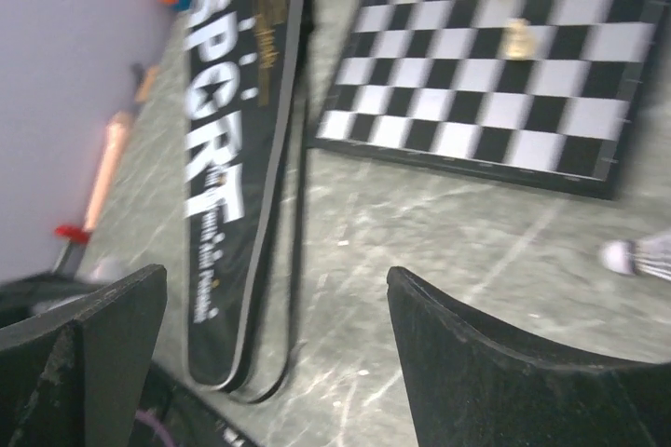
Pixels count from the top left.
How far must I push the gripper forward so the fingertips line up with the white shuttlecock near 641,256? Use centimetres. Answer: 10.5 centimetres.
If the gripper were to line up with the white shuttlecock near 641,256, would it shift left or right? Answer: Right.
